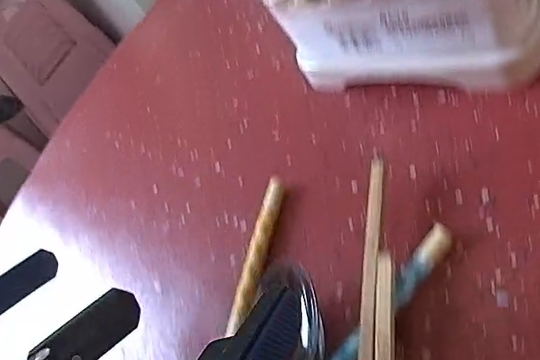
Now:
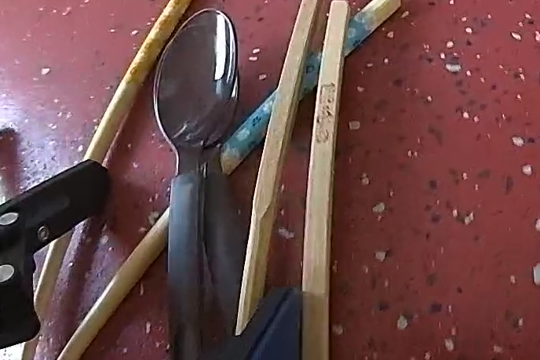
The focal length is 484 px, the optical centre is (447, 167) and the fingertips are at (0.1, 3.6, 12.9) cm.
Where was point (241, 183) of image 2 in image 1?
out of view
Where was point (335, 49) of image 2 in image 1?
[385, 313]
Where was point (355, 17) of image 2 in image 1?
[411, 264]
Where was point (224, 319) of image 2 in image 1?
out of view
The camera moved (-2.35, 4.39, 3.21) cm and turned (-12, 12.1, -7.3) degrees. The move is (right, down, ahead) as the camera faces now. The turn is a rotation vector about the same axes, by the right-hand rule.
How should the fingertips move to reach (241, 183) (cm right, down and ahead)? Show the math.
In image 1: out of view, so can't triangulate
Depth by eye ≈ 13.8 cm
Right of the camera ≈ -6.3 cm
Down from the camera ≈ 0.5 cm
From the fingertips = (right, down, depth) - fingertips = (-6.3, 0.5, 13.8) - (0.1, 3.6, 12.9) = (-6.4, -3.1, 0.9) cm
Is that point where the fingertips would close? no
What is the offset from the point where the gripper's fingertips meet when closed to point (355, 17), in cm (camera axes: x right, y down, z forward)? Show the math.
In image 1: (411, 264)
Lens distortion: small
With the camera's turn undone = (411, 264) rotated by (12, -12.1, 7.3) degrees = (301, 151)
Shift in y = 151 - 17 = 134 px
Pixels from centre = 151 - 167 = -16 px
Depth = (focal length * move down - pixels from centre * move ahead) / shift = (484 * 4.39 - (-16) * 3.21) / 134 = (2124.76 - (-51.36)) / 134 = 2176.12 / 134 = 16.2 cm
Right of the camera ≈ -3.2 cm
Down from the camera ≈ -5.3 cm
From the fingertips = (right, down, depth) - fingertips = (-3.2, -5.3, 16.2) - (0.1, 3.6, 12.9) = (-3.3, -8.9, 3.3) cm
Is that point where the fingertips would close? no
